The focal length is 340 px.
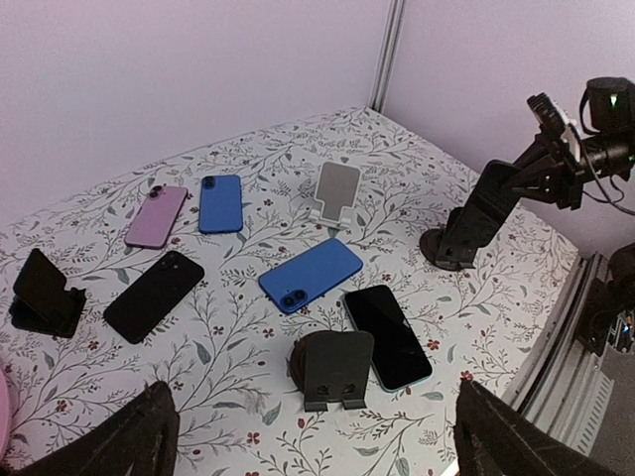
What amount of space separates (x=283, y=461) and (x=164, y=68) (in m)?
0.627

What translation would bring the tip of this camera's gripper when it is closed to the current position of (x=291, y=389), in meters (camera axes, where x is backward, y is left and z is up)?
(-0.260, 0.027, -0.124)

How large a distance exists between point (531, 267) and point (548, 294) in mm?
64

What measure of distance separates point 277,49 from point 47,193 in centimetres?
55.1

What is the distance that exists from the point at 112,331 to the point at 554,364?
62.4 centimetres

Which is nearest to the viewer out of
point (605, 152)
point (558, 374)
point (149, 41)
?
point (605, 152)

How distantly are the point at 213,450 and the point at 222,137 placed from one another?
0.611 meters

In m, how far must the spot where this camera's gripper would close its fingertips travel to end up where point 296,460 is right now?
0.273

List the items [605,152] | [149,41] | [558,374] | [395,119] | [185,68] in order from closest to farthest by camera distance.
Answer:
[605,152] < [558,374] < [149,41] < [185,68] < [395,119]

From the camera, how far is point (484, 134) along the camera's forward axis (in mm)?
743

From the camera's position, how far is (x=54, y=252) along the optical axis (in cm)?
43.6

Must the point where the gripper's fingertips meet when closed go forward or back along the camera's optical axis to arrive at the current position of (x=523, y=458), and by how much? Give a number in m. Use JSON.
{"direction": "back", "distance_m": 0.041}

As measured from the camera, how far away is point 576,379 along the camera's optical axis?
0.376 m

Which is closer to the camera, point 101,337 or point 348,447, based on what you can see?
point 348,447

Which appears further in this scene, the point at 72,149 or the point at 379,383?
the point at 72,149

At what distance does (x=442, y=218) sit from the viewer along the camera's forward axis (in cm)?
60.6

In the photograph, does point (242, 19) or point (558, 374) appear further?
point (242, 19)

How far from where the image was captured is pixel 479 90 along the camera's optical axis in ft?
2.314

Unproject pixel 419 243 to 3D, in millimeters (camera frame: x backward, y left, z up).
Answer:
(-550, -175, -18)

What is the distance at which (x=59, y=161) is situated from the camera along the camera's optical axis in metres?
0.479

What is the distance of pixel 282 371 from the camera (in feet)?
1.208

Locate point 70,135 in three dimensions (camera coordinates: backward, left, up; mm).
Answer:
(-470, 426, 171)

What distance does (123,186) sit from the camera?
56.6cm

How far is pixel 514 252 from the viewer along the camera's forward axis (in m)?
0.565

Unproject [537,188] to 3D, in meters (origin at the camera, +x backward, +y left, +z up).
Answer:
(-0.368, -0.286, 0.057)

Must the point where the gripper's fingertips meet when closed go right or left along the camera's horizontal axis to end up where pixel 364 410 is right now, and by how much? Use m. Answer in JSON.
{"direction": "right", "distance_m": 0.056}

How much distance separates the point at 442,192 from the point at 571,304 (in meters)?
0.346
